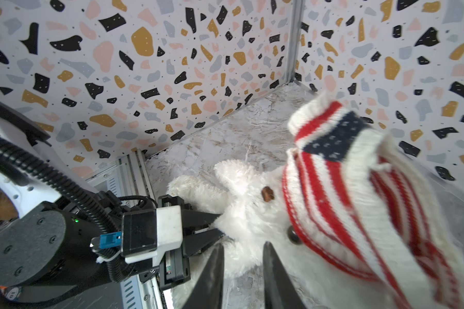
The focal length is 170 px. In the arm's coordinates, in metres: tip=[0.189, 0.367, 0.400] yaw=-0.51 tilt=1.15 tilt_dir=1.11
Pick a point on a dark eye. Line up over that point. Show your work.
Dark eye: at (292, 236)
Going straight down, the gripper lands at: (261, 289)
Error right in the picture ≈ 0.036 m
Error up in the picture ≈ 0.019 m
Picture right, in the arm's axes = (cos(yaw), sin(yaw)) = (cos(-0.51), sin(-0.51)) = (0.873, -0.488)
Picture up, in the arm's axes = (-sin(yaw), cos(yaw)) = (0.488, 0.873)
Move = error right × picture right + error up × picture up = 0.036 × (0.873, -0.488) + 0.019 × (0.488, 0.873) = (0.041, -0.001) m
Target = tip + move = (0.189, 0.367) + (0.041, -0.001) = (0.230, 0.366) m
Distance to move = √(0.041² + (-0.001)²) = 0.041 m
Lined up before moving (within 0.02 m)? 0.041 ≥ 0.02, so no
